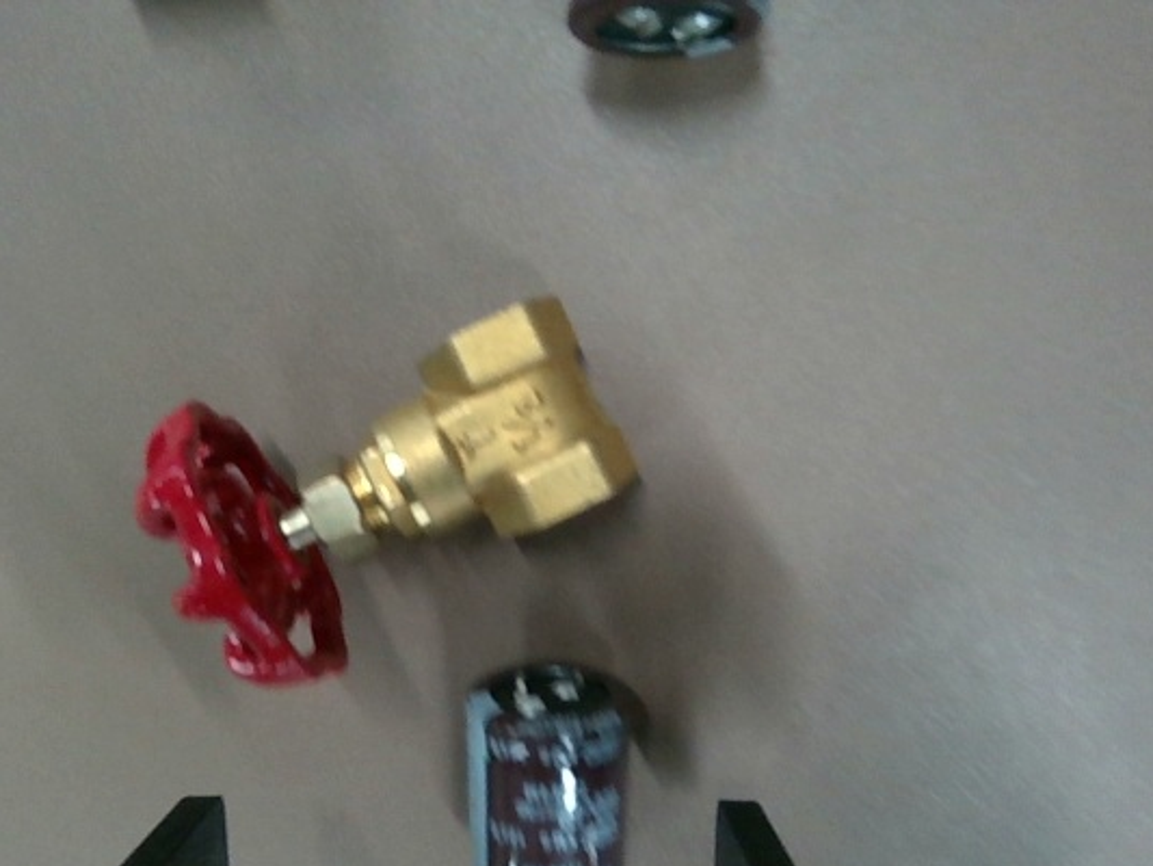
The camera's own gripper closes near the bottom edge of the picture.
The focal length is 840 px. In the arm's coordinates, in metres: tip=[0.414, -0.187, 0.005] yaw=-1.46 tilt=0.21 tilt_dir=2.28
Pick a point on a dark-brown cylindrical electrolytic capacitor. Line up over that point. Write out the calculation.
Dark-brown cylindrical electrolytic capacitor: pixel (548, 724)
Where the gripper would land: (471, 846)
Gap right in the image ≈ 0.017 m
Gap up in the image ≈ 0.031 m
Image right, in the arm's axes = (cos(yaw), sin(yaw)) = (cos(-1.46), sin(-1.46)) = (0.111, -0.994)
Image up, in the arm's axes = (-sin(yaw), cos(yaw)) = (0.994, 0.111)
Move = gap right × image right + gap up × image up = 0.017 × (0.111, -0.994) + 0.031 × (0.994, 0.111) = (0.033, -0.013) m
Target = tip + move = (0.414, -0.187) + (0.033, -0.013) = (0.447, -0.200) m
Length of the move = √(0.033² + (-0.013)²) = 0.035 m
Already lined up (within 0.02 m)? 0.035 ≥ 0.02, so no
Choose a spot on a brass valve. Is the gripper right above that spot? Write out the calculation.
Brass valve: pixel (509, 442)
Where the gripper would land: (471, 846)
Gap right in the image ≈ 0.011 m
Gap up in the image ≈ 0.080 m
Image right, in the arm's axes = (cos(yaw), sin(yaw)) = (cos(-1.46), sin(-1.46)) = (0.111, -0.994)
Image up, in the arm's axes = (-sin(yaw), cos(yaw)) = (0.994, 0.111)
Move = gap right × image right + gap up × image up = 0.011 × (0.111, -0.994) + 0.080 × (0.994, 0.111) = (0.081, -0.002) m
Target = tip + move = (0.414, -0.187) + (0.081, -0.002) = (0.495, -0.189) m
Length of the move = √(0.081² + (-0.002)²) = 0.081 m
Lined up (within 0.02 m)? 0.081 ≥ 0.02, so no
